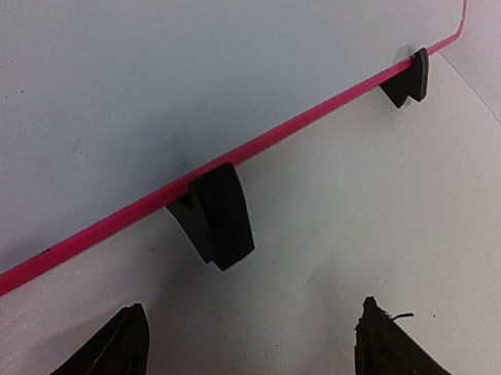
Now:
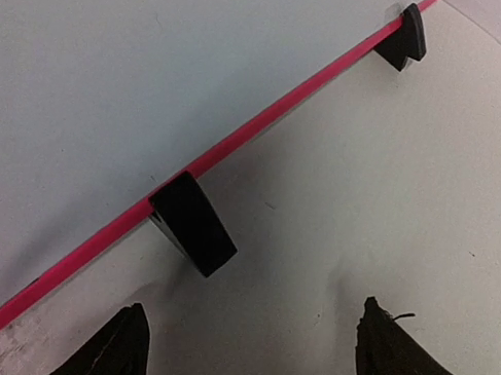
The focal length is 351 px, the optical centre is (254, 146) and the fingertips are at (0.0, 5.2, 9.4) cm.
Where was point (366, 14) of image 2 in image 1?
[380, 51]
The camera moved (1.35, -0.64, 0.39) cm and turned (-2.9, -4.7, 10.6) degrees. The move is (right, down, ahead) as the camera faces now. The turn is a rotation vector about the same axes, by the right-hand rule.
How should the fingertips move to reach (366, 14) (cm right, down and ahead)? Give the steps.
Same point in image 1: (380, 51)
Lens distortion: noticeable, but triangulation still works here
Corrected for the turn = (380, 51) rotated by (2.9, 4.7, -10.6) degrees = (393, 3)
Parallax in x = 393 - 366 = 27 px
Pixels from centre = 393 - 254 = 139 px
Depth = (focal length * move right - pixels from centre * move ahead) / parallax = (351 * 1.35 - 139 * 0.39) / 27 = (473.85 - 54.21) / 27 = 419.64 / 27 = 15.5 cm
Right of the camera: about 5.4 cm
Down from the camera: about -6.4 cm
From the fingertips = (right, down, depth) - fingertips = (5.4, -6.4, 15.5) - (0.0, 5.2, 9.4) = (5.4, -11.6, 6.1) cm
Would the fingertips close on that exact spot? no
